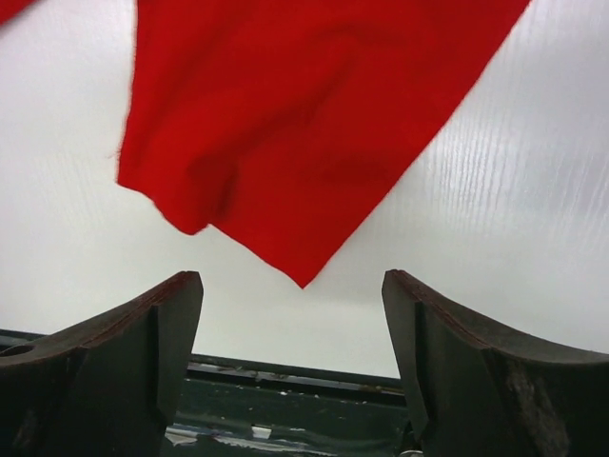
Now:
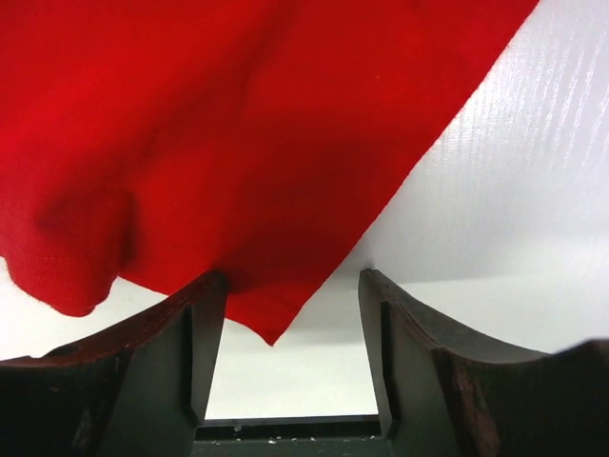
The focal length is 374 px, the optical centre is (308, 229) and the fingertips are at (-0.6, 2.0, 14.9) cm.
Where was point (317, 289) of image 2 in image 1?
[340, 250]
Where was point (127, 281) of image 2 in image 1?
[214, 227]
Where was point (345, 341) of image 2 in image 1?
[356, 301]
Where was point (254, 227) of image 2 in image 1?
[304, 196]
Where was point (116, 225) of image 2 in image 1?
[222, 182]
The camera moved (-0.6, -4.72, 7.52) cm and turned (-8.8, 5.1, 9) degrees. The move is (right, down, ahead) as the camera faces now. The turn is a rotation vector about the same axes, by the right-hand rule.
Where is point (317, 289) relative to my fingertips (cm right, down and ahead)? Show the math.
Match in image 1: (340, 250)
Lens distortion: small
Corrected for the turn = (340, 250) rotated by (8.8, -5.1, -9) degrees = (305, 190)
Disparity in y = 190 − 289 = -99 px
Pixels from centre = 190 − 229 = -39 px
Depth = (focal length × move down − pixels from centre × move ahead) / disparity = (374 × (-4.72) − (-39) × 7.52) / (-99) = (-1765.28 − (-293.28)) / (-99) = -1472 / (-99) = 14.9 cm
Right of the camera = (x − centre x) × depth / focal length = (317 − 308) × 14.9 / 374 = 0.4 cm
Down from the camera = (y − centre y) × depth / focal length = (289 − 229) × 14.9 / 374 = 2.4 cm
Offset = (right, down, depth) − fingertips = (0.4, 2.4, 14.9) − (-0.6, 2.0, 14.9) = (1.0, 0.4, 0.0) cm
Is that point where the fingertips would close? yes
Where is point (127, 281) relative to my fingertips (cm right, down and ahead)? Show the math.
Match in image 1: (214, 227)
Lens distortion: small
Corrected for the turn = (214, 227) rotated by (8.8, -5.1, -9) degrees = (173, 186)
Disparity in y = 186 − 281 = -95 px
Pixels from centre = 186 − 229 = -43 px
Depth = (focal length × move down − pixels from centre × move ahead) / disparity = (374 × (-4.72) − (-43) × 7.52) / (-95) = (-1765.28 − (-323.36)) / (-95) = -1441.92 / (-95) = 15.2 cm
Right of the camera = (x − centre x) × depth / focal length = (127 − 308) × 15.2 / 374 = -7.4 cm
Down from the camera = (y − centre y) × depth / focal length = (281 − 229) × 15.2 / 374 = 2.1 cm
Offset = (right, down, depth) − fingertips = (-7.4, 2.1, 15.2) − (-0.6, 2.0, 14.9) = (-6.8, 0.1, 0.3) cm
Is that point where the fingertips would close? no
